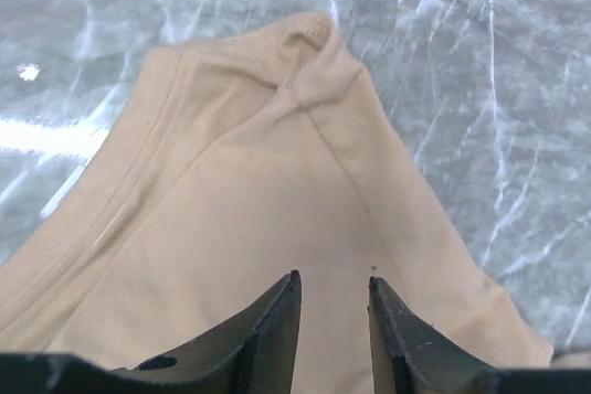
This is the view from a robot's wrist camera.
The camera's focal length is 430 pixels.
gripper approach distance the tan cloth at (253, 163): 0.098 meters
the tan cloth at (253, 163) sideways distance from gripper: left: 0.049 meters
